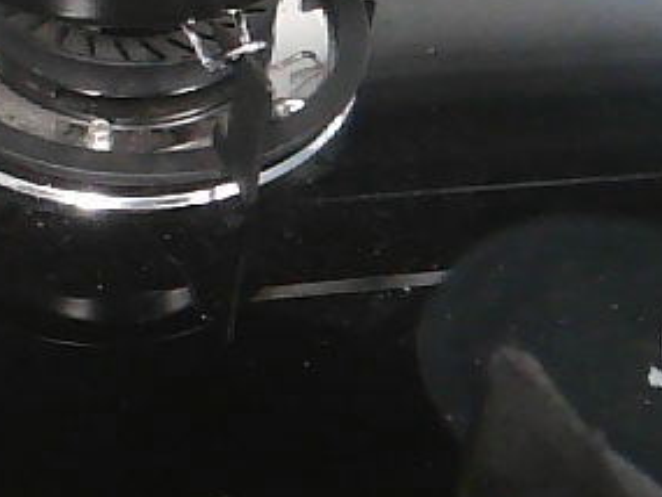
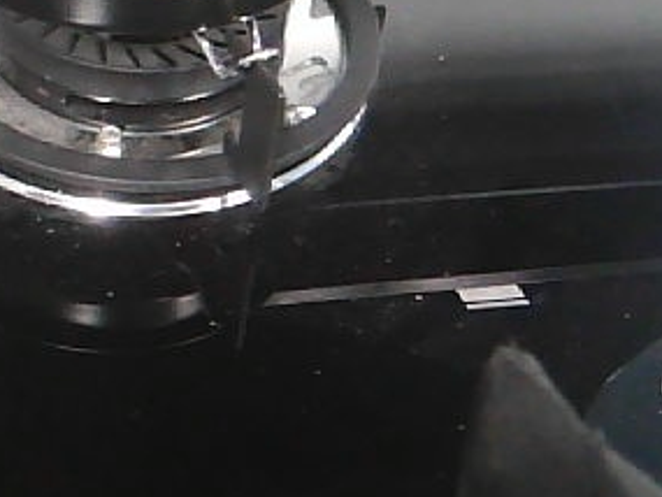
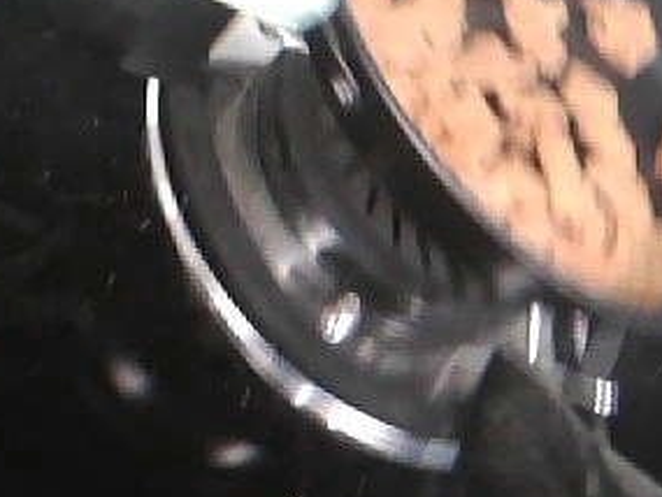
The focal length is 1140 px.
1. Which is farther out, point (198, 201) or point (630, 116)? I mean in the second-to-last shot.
Point (630, 116)
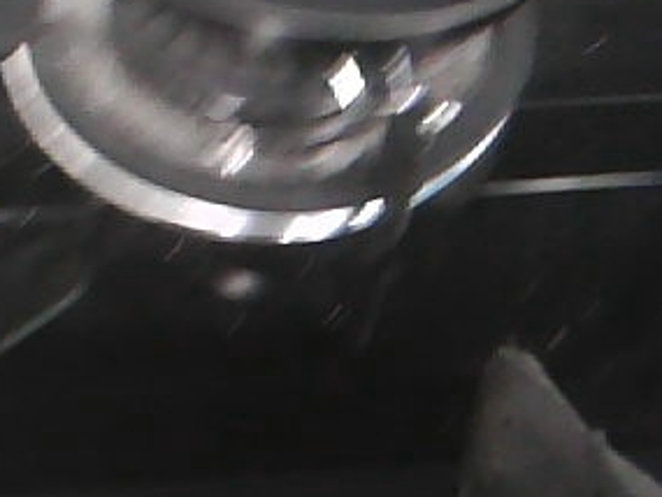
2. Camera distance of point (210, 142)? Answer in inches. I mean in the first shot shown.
14.7 inches
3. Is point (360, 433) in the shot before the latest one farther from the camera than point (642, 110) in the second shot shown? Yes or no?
No
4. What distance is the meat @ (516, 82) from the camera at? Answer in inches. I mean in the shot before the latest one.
12.6 inches
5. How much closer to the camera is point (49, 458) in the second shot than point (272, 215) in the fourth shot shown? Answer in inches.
1.9 inches
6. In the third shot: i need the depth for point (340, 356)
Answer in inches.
12.5 inches
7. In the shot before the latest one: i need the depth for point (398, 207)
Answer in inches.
10.5 inches
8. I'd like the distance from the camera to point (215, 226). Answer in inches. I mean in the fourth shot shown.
13.9 inches
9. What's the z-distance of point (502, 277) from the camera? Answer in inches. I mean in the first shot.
14.7 inches
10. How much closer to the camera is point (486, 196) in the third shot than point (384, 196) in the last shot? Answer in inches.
2.5 inches
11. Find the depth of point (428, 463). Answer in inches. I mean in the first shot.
12.7 inches
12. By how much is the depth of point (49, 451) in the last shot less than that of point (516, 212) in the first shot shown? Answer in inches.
3.1 inches
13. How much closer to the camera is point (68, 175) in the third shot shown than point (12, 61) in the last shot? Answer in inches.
2.9 inches
